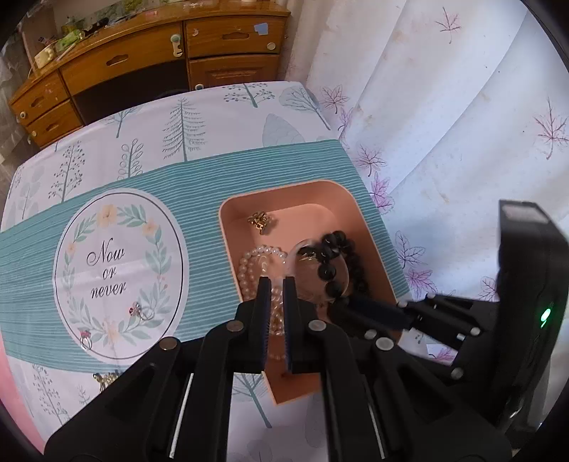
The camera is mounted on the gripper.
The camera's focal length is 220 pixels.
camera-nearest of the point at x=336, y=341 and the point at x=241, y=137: The point at x=336, y=341.
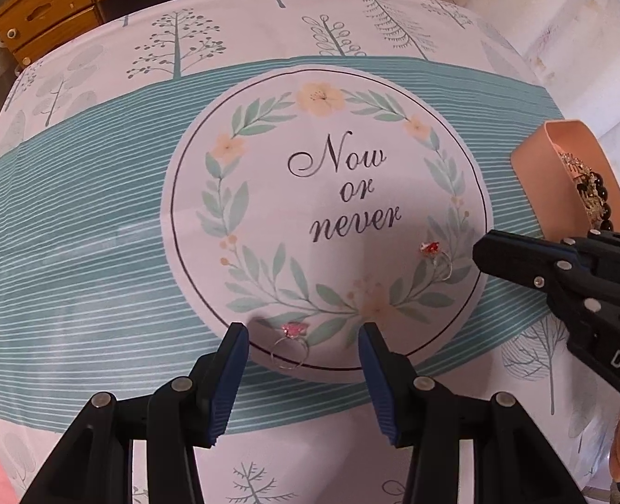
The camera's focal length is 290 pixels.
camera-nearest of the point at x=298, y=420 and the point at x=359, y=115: The point at x=298, y=420.
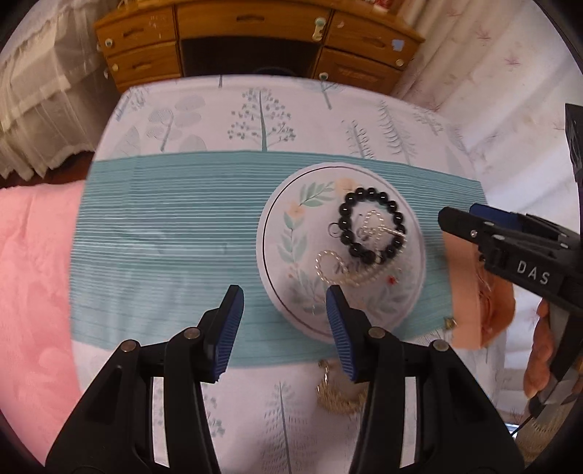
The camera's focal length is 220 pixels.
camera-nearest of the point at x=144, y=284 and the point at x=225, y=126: The point at x=144, y=284.
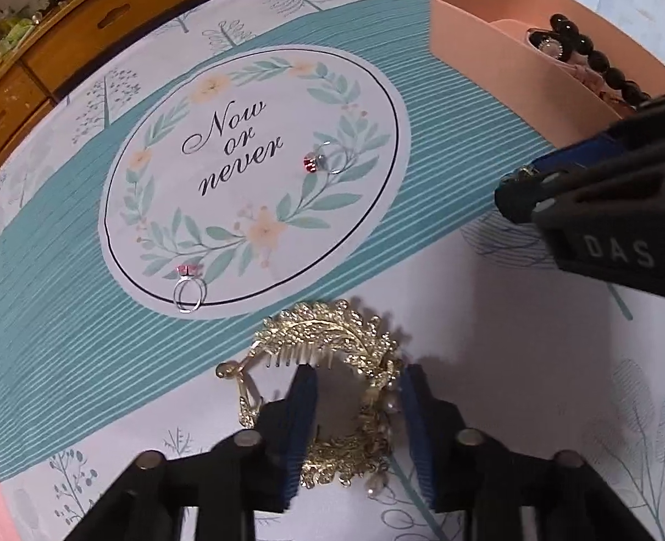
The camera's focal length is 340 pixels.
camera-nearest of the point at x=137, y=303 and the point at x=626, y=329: The point at x=626, y=329.
